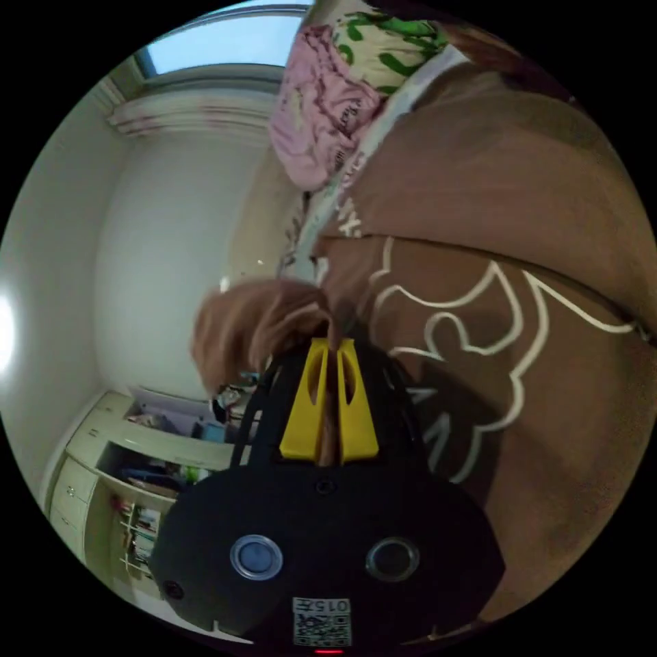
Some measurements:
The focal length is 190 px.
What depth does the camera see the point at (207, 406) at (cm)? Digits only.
268

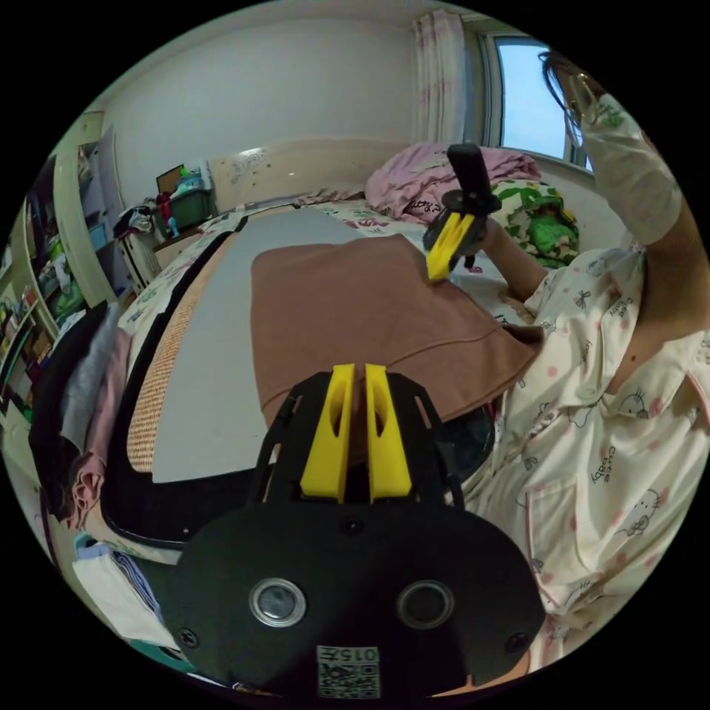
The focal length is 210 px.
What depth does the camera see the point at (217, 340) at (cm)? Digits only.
29

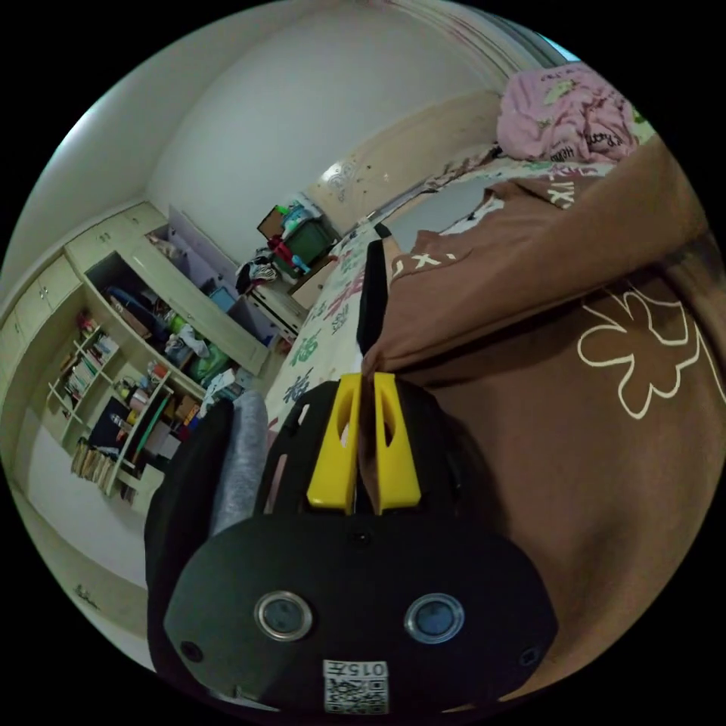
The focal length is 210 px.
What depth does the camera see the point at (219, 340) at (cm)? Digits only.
222

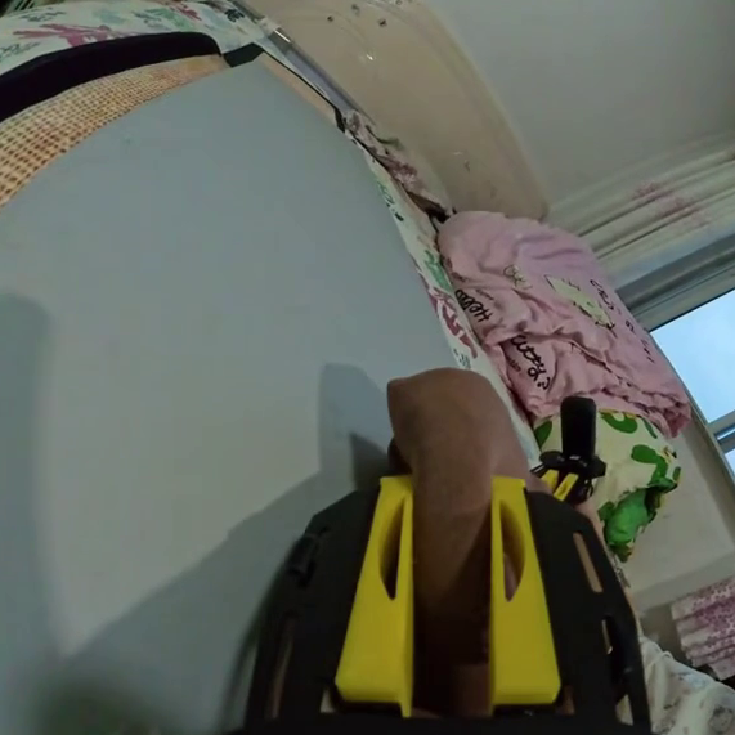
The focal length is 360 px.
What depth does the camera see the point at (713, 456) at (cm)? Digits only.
131

